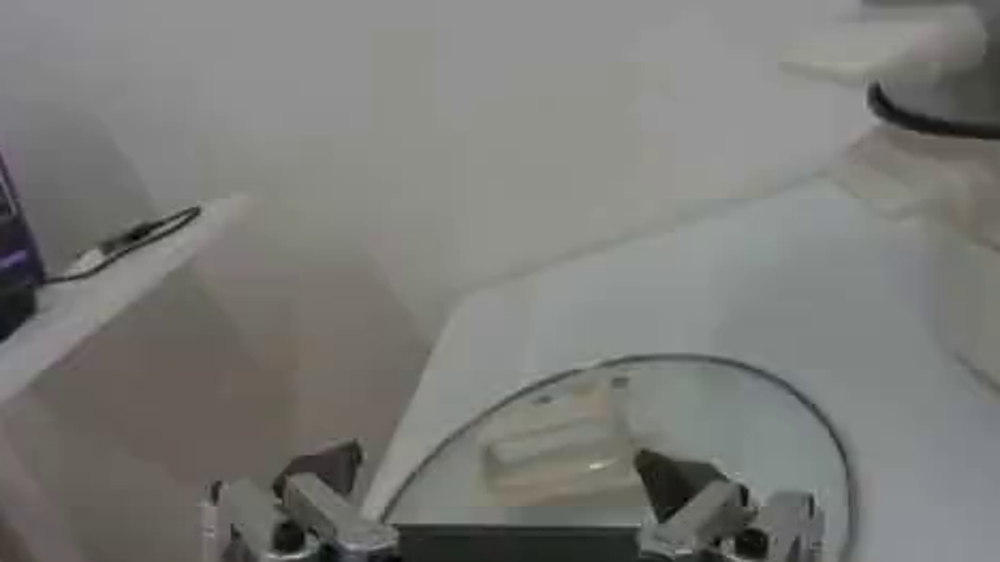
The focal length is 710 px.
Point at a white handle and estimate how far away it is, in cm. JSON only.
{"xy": [913, 41], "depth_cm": 25.3}
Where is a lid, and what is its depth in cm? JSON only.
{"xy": [528, 469], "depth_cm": 38.6}
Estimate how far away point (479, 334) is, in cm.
68.7
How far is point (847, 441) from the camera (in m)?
0.369
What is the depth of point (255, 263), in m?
0.851
